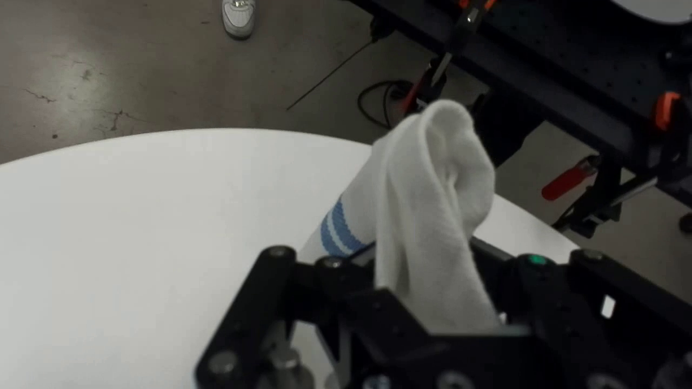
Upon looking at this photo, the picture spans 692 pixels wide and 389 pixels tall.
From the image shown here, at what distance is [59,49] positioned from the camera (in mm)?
1276

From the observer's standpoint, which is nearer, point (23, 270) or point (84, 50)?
point (23, 270)

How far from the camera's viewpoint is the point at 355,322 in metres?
0.10

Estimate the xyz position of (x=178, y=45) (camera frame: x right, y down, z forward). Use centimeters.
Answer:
(-57.7, -51.9, 136.6)

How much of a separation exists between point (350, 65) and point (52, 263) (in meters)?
1.32

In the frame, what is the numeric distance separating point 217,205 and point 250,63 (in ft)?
3.88

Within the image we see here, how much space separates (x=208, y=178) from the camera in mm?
339

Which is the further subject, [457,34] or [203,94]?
[203,94]

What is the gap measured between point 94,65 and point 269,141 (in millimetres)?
1229

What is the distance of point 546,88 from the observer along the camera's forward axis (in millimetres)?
369

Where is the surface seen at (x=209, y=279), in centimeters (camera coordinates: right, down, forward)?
(-10.5, 6.5, 30.5)

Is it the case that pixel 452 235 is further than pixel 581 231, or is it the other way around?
pixel 581 231

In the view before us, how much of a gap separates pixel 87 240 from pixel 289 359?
279 millimetres

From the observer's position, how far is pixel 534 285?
10.7 cm

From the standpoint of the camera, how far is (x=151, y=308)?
28.9 centimetres

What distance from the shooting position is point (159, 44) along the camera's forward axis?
4.433 ft

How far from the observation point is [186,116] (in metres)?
1.26
